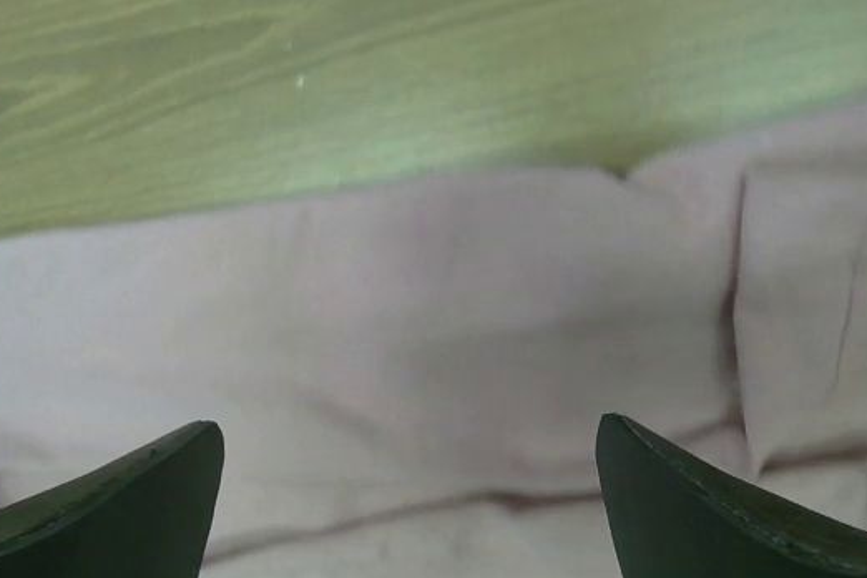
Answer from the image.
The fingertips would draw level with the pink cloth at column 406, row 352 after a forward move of 6 centimeters.
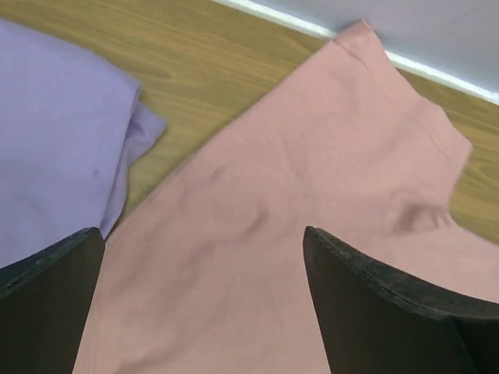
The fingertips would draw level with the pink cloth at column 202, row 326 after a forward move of 2 centimeters.
